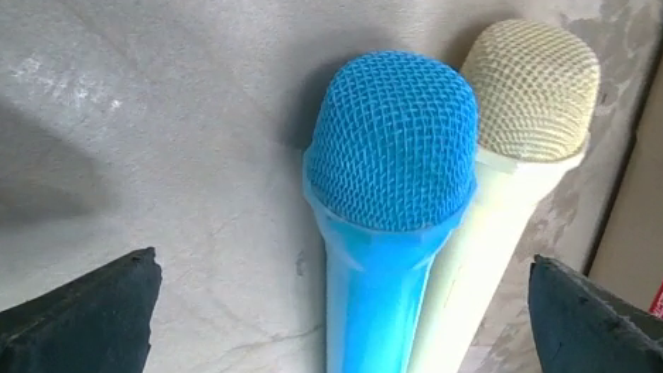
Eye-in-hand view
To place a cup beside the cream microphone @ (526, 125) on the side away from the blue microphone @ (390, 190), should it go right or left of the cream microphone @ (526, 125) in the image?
Right
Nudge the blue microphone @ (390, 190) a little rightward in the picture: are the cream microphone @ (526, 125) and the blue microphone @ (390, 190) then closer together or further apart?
Closer together
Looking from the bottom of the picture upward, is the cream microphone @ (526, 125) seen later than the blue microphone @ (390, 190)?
Yes
